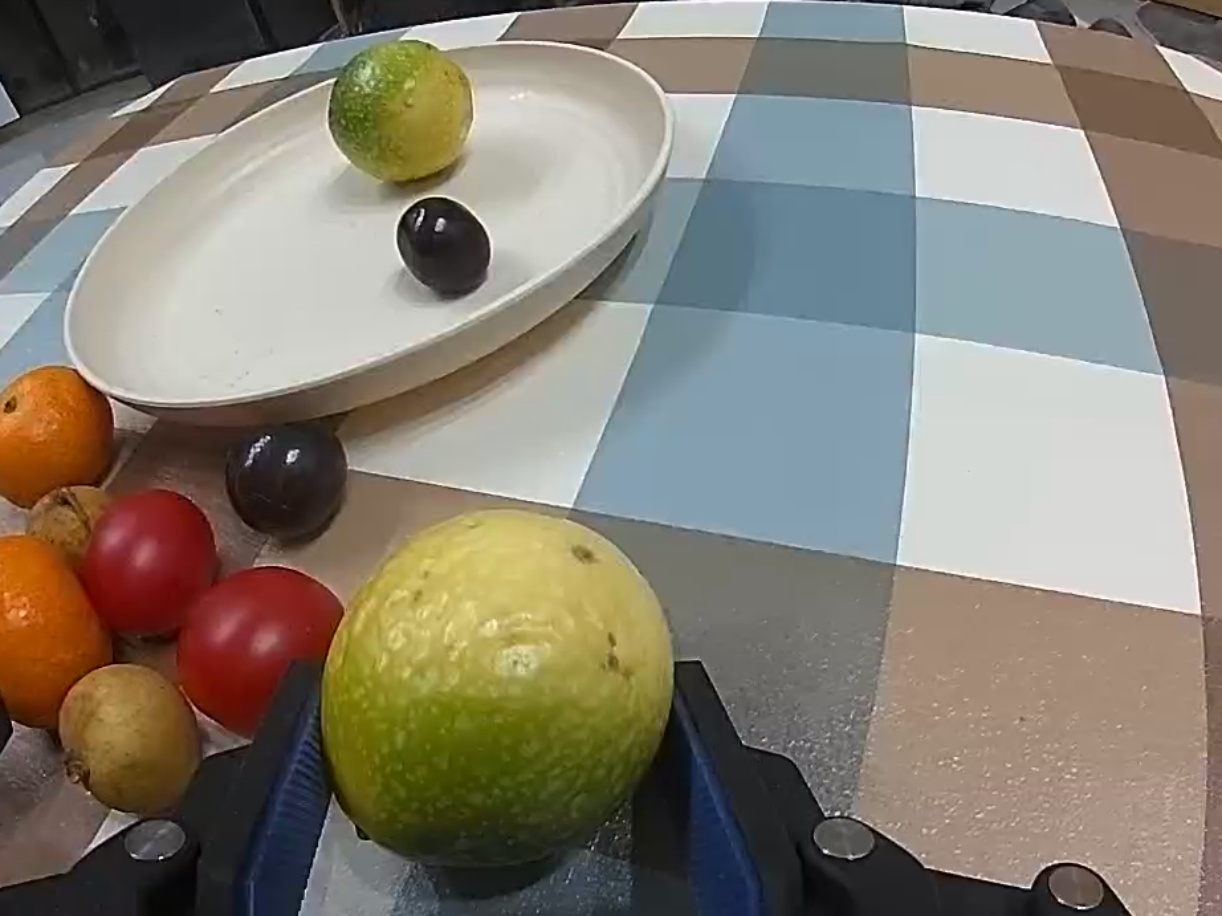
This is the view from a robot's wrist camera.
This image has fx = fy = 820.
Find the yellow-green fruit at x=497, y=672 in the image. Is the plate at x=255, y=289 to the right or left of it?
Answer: Left
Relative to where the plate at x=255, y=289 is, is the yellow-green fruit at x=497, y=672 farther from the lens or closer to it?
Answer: Closer
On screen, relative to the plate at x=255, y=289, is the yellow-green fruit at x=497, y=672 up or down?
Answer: Down
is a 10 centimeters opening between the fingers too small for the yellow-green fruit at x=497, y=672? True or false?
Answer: False
